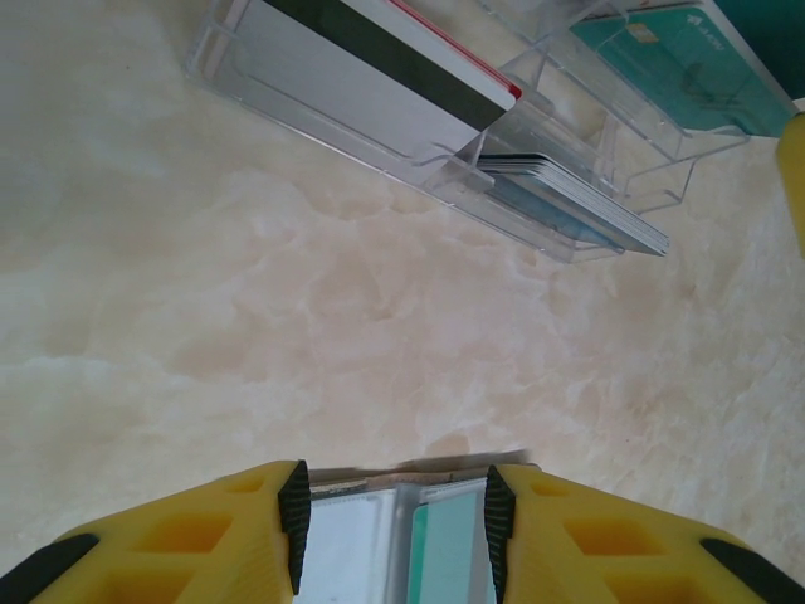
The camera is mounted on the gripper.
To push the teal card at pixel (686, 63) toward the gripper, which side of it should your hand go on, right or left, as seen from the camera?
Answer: right
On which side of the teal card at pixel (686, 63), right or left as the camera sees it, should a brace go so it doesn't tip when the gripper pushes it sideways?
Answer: right
